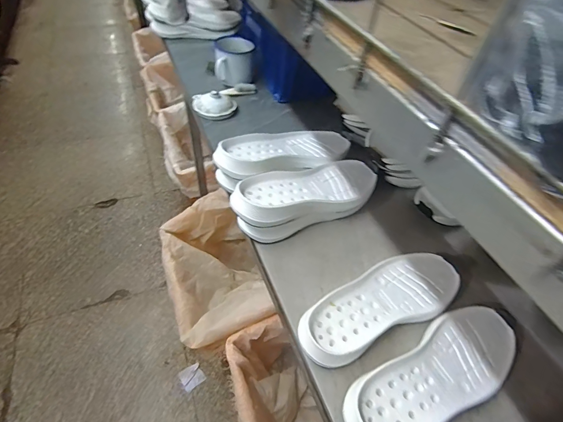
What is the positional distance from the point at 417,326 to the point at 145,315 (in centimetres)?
130.6

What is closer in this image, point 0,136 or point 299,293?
point 299,293

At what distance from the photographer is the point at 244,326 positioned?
0.89m

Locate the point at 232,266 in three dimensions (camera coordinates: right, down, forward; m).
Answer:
(-0.205, 0.234, 1.358)

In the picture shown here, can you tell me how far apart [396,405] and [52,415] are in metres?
1.36

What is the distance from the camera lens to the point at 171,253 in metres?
1.10

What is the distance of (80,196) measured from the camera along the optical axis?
186.2cm

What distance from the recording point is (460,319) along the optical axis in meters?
0.47

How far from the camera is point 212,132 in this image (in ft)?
2.56

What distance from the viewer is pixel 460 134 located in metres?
0.14

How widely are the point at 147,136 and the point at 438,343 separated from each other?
2258 mm

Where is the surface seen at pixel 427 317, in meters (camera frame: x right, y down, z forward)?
(0.219, 0.161, 0.481)

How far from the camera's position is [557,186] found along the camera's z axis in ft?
0.33

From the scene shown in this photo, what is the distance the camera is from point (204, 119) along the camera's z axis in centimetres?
77.7

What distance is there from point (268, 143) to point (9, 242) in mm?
1706

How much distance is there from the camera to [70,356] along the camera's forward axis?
131.5 centimetres

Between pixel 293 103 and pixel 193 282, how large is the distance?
664 millimetres

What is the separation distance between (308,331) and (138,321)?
1247 millimetres

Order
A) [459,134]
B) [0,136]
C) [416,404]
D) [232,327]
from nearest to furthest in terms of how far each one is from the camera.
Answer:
[459,134], [416,404], [232,327], [0,136]

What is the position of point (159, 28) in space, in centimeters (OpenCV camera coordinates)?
(-39.6, -59.1, 105.7)

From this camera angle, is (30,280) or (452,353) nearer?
(452,353)

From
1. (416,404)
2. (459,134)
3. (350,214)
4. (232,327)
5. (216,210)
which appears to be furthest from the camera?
(216,210)

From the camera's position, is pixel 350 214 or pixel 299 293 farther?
pixel 350 214
